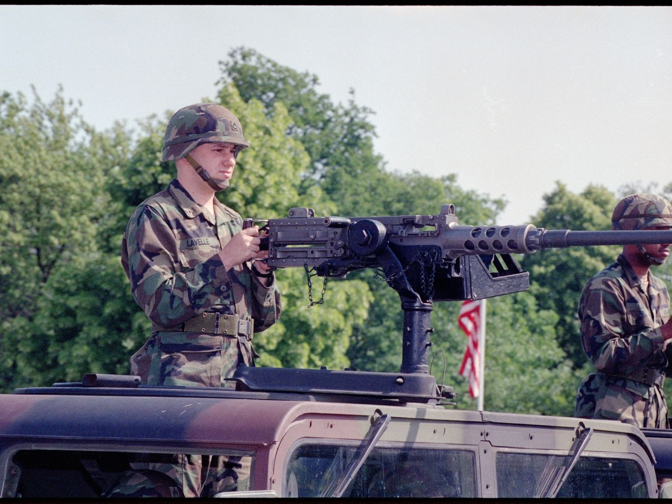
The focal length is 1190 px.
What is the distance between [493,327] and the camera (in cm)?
3375

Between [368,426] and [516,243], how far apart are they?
40.5 inches

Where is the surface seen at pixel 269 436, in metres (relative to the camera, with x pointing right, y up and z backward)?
(-0.20, -0.54, -3.48)

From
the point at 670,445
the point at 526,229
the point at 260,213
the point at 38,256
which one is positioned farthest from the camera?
the point at 38,256

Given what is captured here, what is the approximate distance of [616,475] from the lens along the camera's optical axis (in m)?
4.61

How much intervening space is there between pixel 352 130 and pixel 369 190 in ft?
10.1

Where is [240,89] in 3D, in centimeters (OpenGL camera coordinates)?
(-272, 462, -3365)

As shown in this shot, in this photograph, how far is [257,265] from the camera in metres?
5.02

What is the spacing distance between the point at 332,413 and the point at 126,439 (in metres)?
0.64

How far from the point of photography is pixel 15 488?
3.83m

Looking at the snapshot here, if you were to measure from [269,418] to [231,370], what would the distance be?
1360mm

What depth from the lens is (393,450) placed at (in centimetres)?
388

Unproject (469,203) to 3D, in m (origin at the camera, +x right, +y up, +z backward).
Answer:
(3.73, 1.36, -33.07)

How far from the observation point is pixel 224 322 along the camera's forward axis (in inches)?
192

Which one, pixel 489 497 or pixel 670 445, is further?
pixel 670 445

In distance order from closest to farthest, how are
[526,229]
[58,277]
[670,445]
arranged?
[526,229], [670,445], [58,277]

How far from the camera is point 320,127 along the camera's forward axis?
35567 mm

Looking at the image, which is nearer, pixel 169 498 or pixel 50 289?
pixel 169 498

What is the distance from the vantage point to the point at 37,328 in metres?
27.6

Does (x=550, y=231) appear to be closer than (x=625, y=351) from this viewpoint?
Yes

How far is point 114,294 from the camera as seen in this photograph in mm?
25161

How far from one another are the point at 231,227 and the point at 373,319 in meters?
24.8

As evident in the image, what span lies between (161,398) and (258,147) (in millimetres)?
20167
